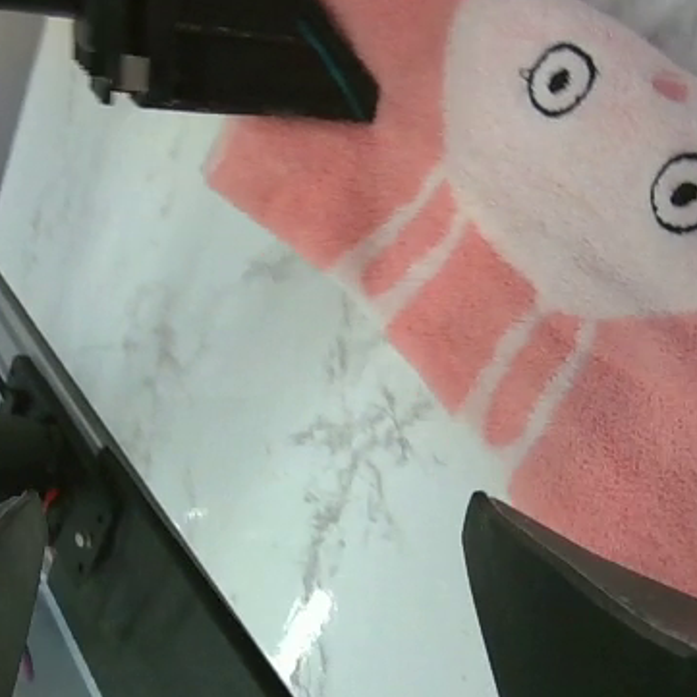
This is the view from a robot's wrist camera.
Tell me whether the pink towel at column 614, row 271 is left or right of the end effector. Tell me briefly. Looks like right.
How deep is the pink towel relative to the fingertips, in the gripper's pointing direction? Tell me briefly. 3.7 in or so.
